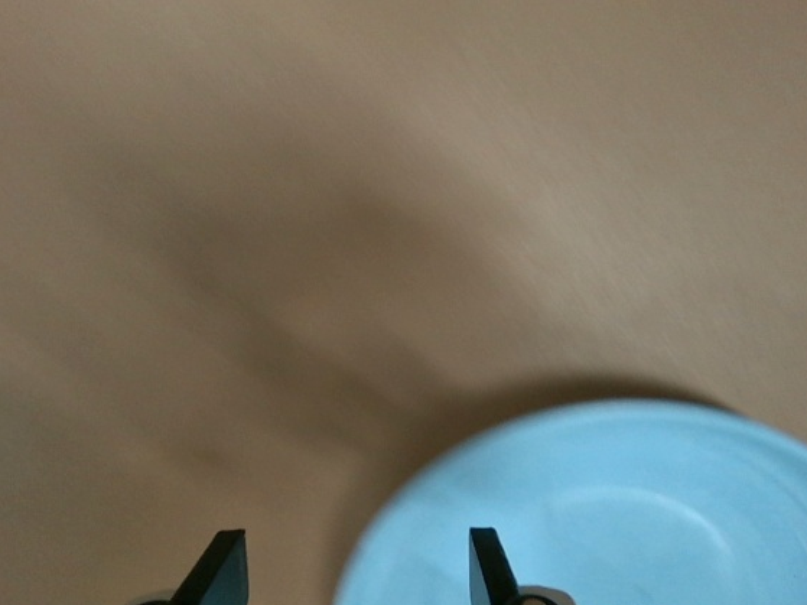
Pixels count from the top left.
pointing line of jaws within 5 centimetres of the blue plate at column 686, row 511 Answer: no
